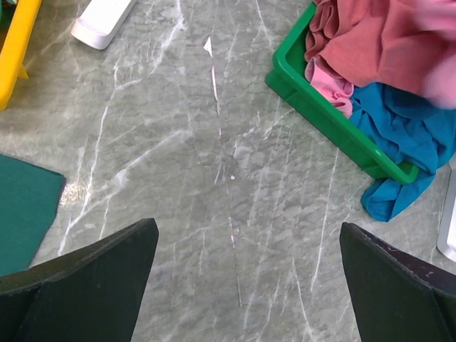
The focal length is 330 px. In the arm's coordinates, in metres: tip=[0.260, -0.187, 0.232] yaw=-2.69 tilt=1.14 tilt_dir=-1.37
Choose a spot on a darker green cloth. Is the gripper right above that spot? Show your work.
Darker green cloth: pixel (28, 191)
Going straight down, the gripper lands at: (156, 240)
Gap right in the image ≈ -0.114 m
Gap up in the image ≈ 0.040 m
Image right, in the arm's axes = (cos(yaw), sin(yaw)) = (cos(-2.69), sin(-2.69)) = (-0.900, -0.436)
Image up, in the arm's axes = (-sin(yaw), cos(yaw)) = (0.436, -0.900)
Move = gap right × image right + gap up × image up = -0.114 × (-0.900, -0.436) + 0.040 × (0.436, -0.900) = (0.120, 0.014) m
Goal = tip + move = (0.260, -0.187) + (0.120, 0.014) = (0.380, -0.173) m
Length of the move = √(0.120² + 0.014²) = 0.121 m
Lined up (within 0.02 m)? 0.121 ≥ 0.02, so no
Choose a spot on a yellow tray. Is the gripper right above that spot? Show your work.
Yellow tray: pixel (9, 68)
Going straight down, the gripper lands at: (156, 240)
Gap right in the image ≈ -0.131 m
Gap up in the image ≈ 0.125 m
Image right, in the arm's axes = (cos(yaw), sin(yaw)) = (cos(-2.69), sin(-2.69)) = (-0.900, -0.436)
Image up, in the arm's axes = (-sin(yaw), cos(yaw)) = (0.436, -0.900)
Move = gap right × image right + gap up × image up = -0.131 × (-0.900, -0.436) + 0.125 × (0.436, -0.900) = (0.172, -0.055) m
Goal = tip + move = (0.260, -0.187) + (0.172, -0.055) = (0.432, -0.242) m
Length of the move = √(0.172² + (-0.055)²) = 0.181 m
Lined up (within 0.02 m)? 0.181 ≥ 0.02, so no
